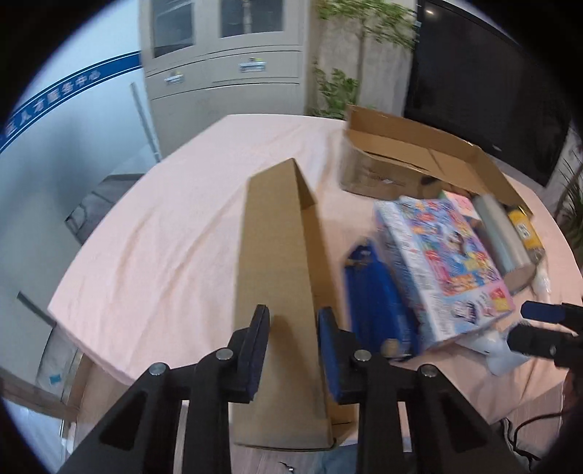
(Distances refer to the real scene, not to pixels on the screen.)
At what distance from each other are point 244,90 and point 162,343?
1.018 meters

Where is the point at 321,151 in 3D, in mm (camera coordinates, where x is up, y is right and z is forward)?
(217, 67, 465)

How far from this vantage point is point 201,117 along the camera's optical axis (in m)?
0.947

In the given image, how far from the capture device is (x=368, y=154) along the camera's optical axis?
0.301m

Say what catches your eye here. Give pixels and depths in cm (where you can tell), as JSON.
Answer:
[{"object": "long cardboard box", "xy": [277, 263], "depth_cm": 14.8}, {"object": "pink-clothed table", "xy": [175, 233], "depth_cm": 29.5}, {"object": "dark screen", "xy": [485, 91]}, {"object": "blue stapler", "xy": [375, 292], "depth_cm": 19.1}, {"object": "grey cabinet", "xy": [226, 62], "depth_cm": 71.5}]

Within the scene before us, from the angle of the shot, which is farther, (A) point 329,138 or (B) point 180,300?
(A) point 329,138

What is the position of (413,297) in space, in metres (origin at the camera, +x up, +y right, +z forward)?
(-0.042, 0.106, 0.172)

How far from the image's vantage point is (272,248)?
0.515ft

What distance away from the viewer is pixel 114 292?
0.734 feet

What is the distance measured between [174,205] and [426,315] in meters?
0.380

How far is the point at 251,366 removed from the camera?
0.243ft

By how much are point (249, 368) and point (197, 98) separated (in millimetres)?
1216

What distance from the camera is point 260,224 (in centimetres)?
17.6

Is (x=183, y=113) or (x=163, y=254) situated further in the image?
(x=183, y=113)

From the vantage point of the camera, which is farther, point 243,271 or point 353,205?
point 353,205

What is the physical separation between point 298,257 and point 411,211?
16.3 centimetres

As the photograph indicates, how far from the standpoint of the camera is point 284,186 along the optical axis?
0.193m

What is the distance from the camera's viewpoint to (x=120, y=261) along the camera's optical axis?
256 mm
